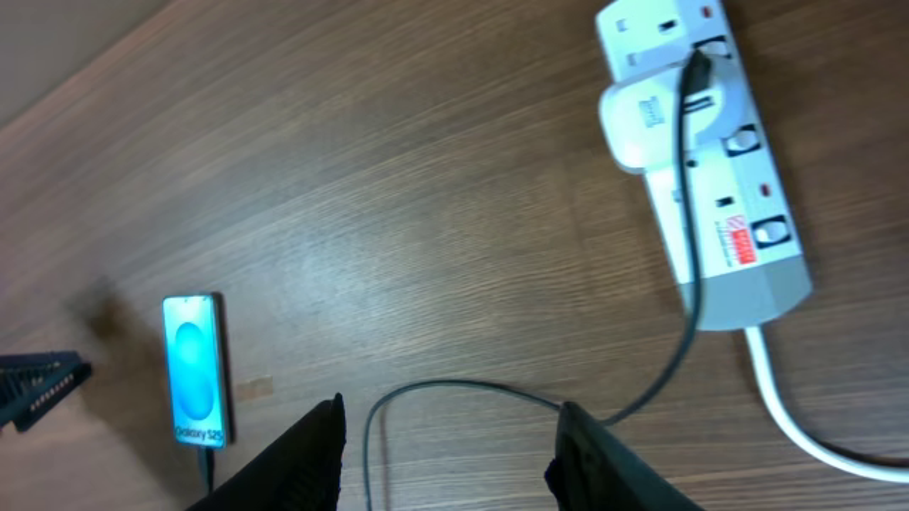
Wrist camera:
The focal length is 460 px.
Is the phone further left than the gripper is? (yes/no) Answer: Yes
How far forward along the tool axis does the phone sit relative to the gripper's fingertips in meters? Answer: 0.286 m
